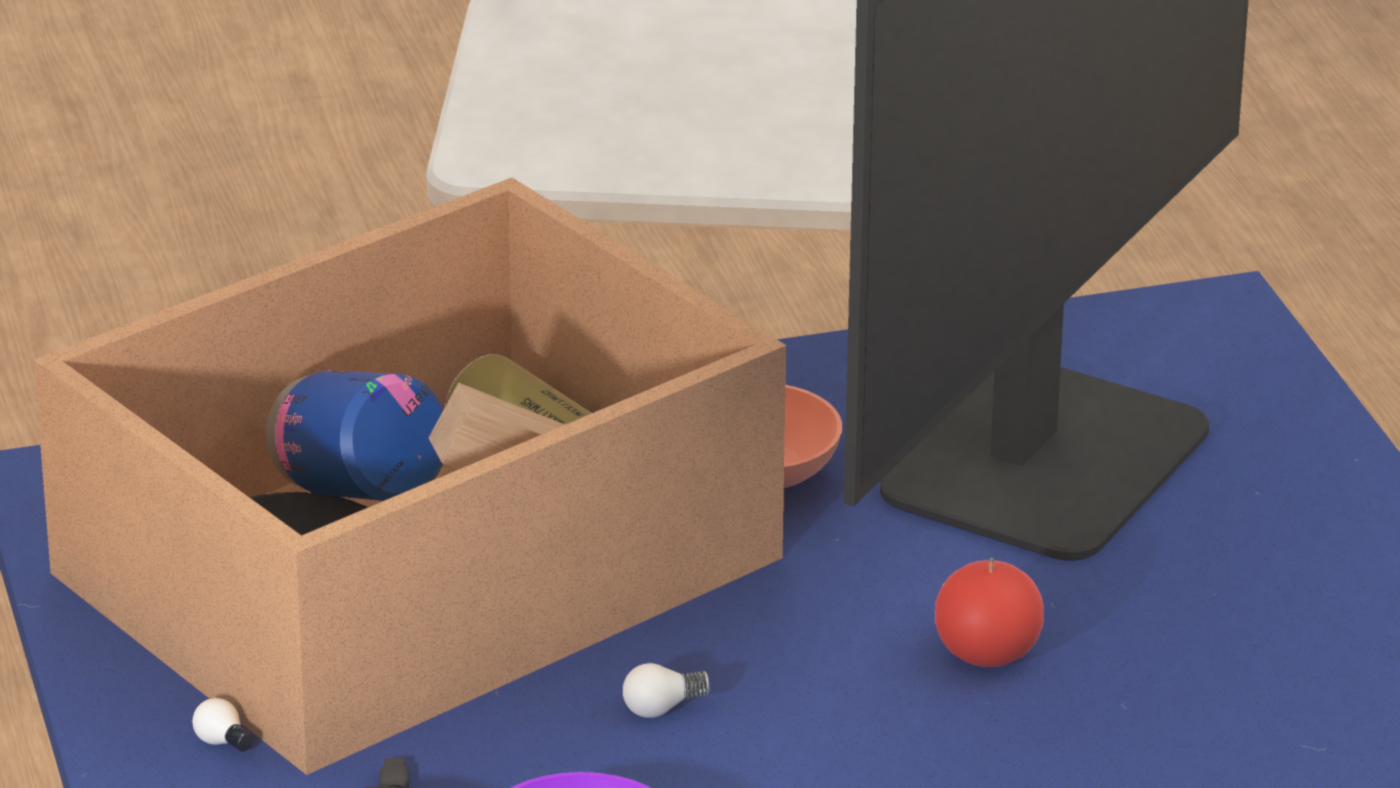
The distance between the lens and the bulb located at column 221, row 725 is 301 centimeters.
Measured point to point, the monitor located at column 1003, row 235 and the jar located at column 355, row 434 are 45 centimeters apart.
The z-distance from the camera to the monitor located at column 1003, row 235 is 313 centimeters.
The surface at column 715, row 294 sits 492 centimeters from the camera.
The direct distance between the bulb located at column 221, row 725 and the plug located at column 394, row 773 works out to 12 centimeters.
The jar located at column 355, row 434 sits 311 centimeters from the camera.
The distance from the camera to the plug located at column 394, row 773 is 298 centimeters.
